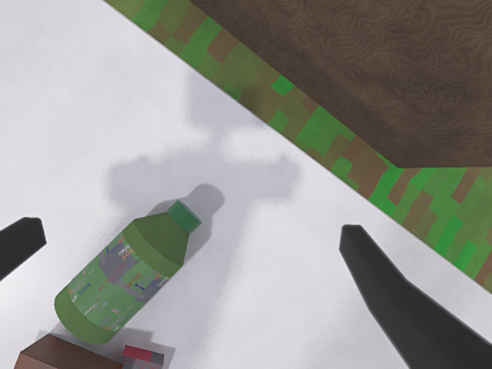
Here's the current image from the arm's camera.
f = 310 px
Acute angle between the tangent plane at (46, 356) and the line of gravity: 0 degrees
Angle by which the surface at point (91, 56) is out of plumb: 90 degrees
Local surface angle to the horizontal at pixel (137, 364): 1 degree
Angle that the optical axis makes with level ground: 78 degrees
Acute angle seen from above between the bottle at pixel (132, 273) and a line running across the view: 45 degrees
